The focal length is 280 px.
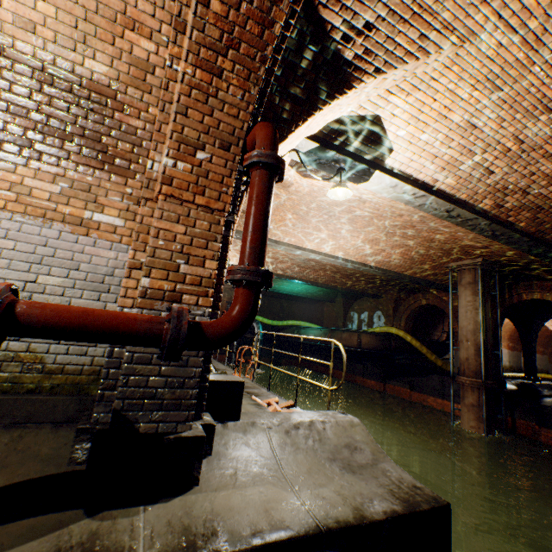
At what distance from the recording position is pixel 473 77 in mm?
3498

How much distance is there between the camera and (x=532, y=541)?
29.0 ft

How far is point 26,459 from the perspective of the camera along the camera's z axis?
2166 mm

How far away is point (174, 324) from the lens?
181cm

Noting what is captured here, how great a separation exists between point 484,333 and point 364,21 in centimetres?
1056

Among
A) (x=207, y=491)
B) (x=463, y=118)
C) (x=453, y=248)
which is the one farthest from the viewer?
(x=453, y=248)

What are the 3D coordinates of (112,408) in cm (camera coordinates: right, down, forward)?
(-147, 119, 248)

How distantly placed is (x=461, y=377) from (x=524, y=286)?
5777 millimetres

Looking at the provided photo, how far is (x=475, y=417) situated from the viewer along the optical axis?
9367 millimetres

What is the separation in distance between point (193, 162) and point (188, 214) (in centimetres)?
51

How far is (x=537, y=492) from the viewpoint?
30.1 feet

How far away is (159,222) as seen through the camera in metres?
2.59

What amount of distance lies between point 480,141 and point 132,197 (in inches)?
206

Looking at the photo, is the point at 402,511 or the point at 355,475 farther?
the point at 355,475

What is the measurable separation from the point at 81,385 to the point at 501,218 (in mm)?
8305

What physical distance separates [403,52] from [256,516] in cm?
485

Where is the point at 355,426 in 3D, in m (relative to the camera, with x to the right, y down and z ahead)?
(1.07, 2.01, 3.69)

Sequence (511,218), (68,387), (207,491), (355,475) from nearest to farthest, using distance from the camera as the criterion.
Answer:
1. (207,491)
2. (68,387)
3. (355,475)
4. (511,218)

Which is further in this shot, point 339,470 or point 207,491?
point 339,470

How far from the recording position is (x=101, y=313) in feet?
5.69

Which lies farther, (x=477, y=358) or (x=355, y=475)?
(x=477, y=358)

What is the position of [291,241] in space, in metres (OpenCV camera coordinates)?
(0.56, -1.19, 9.62)

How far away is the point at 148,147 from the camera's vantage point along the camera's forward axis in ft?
10.3
